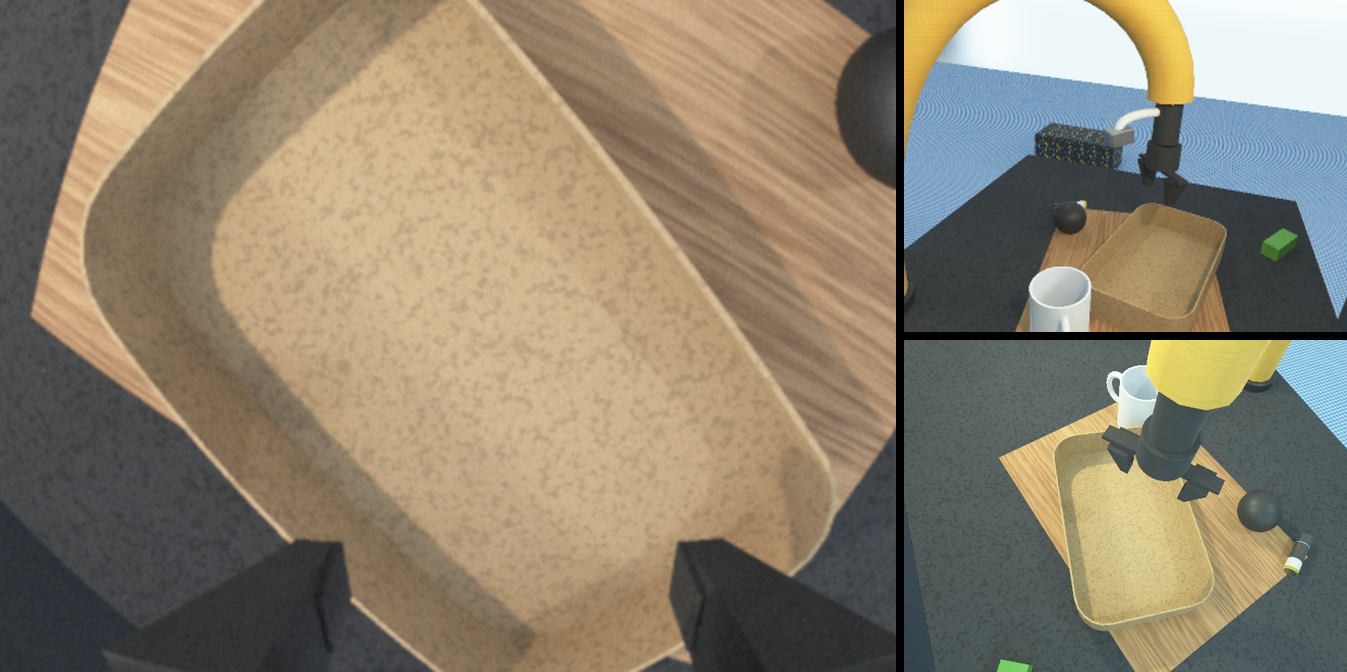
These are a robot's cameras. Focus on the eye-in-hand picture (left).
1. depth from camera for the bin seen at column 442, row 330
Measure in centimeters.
25.7
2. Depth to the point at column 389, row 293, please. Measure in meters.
0.256
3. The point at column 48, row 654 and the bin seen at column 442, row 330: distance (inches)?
20.7
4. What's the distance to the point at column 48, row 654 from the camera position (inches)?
17.5
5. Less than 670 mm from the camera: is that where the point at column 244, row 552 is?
Yes
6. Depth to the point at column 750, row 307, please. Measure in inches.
9.4
